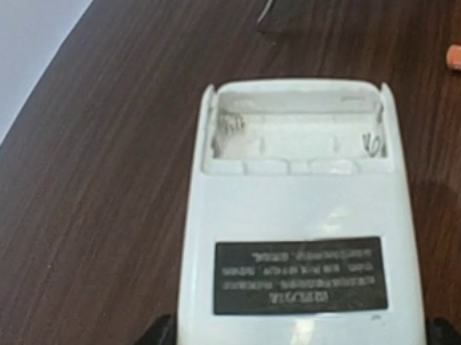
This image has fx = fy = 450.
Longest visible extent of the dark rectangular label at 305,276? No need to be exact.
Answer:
close to 4 centimeters
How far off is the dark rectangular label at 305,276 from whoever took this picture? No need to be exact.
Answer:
Roughly 9 centimeters.
